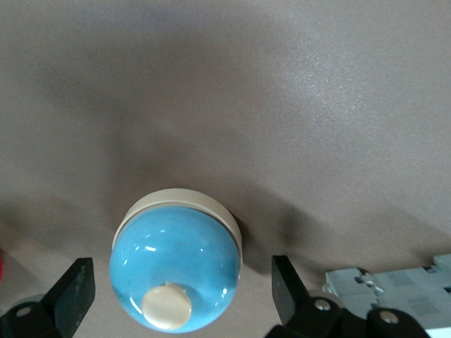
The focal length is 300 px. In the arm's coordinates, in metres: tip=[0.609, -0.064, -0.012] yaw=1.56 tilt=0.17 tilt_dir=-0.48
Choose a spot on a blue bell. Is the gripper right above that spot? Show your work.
Blue bell: at (175, 268)
Where the gripper would land: (182, 261)
Error right in the image ≈ 0.003 m
Error up in the image ≈ 0.027 m (as if seen from straight overhead; perspective puts the point's pixel below the landing spot)
Image right, in the arm's axes = (cos(yaw), sin(yaw)) = (cos(1.56), sin(1.56)) = (0.011, 1.000)
Image up, in the arm's axes = (-sin(yaw), cos(yaw)) = (-1.000, 0.011)
Move = error right × image right + error up × image up = 0.003 × (0.011, 1.000) + 0.027 × (-1.000, 0.011) = (-0.027, 0.003) m
Goal = tip + move = (0.609, -0.064) + (-0.027, 0.003) = (0.582, -0.061) m
Distance to move = √((-0.027)² + 0.003²) = 0.027 m
Lined up (within 0.02 m)? 0.027 ≥ 0.02, so no
